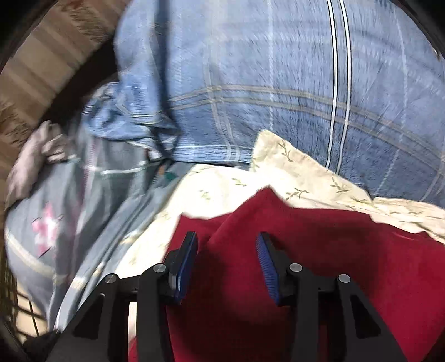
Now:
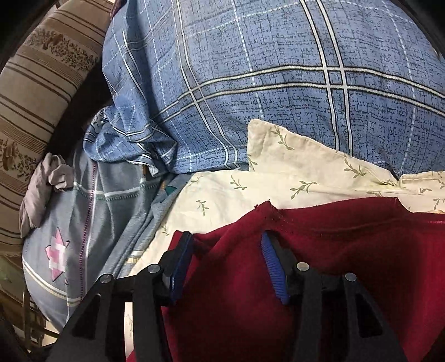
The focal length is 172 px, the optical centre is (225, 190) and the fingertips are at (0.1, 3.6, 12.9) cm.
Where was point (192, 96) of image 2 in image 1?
[211, 95]
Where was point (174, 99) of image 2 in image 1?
[189, 91]
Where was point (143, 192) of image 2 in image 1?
[142, 174]
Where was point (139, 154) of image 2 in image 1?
[142, 137]
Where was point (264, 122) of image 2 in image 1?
[274, 134]
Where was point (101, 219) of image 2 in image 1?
[96, 196]
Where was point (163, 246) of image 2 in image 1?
[164, 229]
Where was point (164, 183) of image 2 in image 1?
[162, 168]
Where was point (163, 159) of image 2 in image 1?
[163, 145]
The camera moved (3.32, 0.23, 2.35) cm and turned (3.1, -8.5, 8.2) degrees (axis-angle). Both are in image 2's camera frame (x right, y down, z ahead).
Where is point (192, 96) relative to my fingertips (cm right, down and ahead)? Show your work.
Match in image 1: (211, 95)
Lens distortion: noticeable, but triangulation still works here
Corrected for the turn = (211, 95) rotated by (-3.1, 8.5, -8.2) degrees = (224, 108)
Parallax in x = 224 − 192 = 32 px
Pixels from centre = 224 − 225 = -1 px
Depth = (focal length × move right − pixels from centre × move ahead) ÷ parallax = (172 × 3.32 − (-1) × 2.35) ÷ 32 = (571.04 − (-2.35)) ÷ 32 = 573.39 ÷ 32 = 17.9 cm
Right of the camera ≈ -4.0 cm
Down from the camera ≈ -11.1 cm
From the fingertips = (right, down, depth) − fingertips = (-4.0, -11.1, 17.9) − (0.1, 3.6, 12.9) = (-4.1, -14.7, 5.0) cm
Between the fingers? no
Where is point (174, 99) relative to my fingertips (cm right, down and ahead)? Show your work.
Match in image 1: (189, 91)
Lens distortion: noticeable, but triangulation still works here
Corrected for the turn = (189, 91) rotated by (-3.1, 8.5, -8.2) degrees = (203, 109)
Parallax in x = 203 − 174 = 29 px
Pixels from centre = 203 − 225 = -22 px
Depth = (focal length × move right − pixels from centre × move ahead) ÷ parallax = (172 × 3.32 − (-22) × 2.35) ÷ 29 = (571.04 − (-51.7)) ÷ 29 = 622.74 ÷ 29 = 21.5 cm
Right of the camera ≈ -7.4 cm
Down from the camera ≈ -13.1 cm
From the fingertips = (right, down, depth) − fingertips = (-7.4, -13.1, 21.5) − (0.1, 3.6, 12.9) = (-7.5, -16.7, 8.6) cm
Between the fingers? no
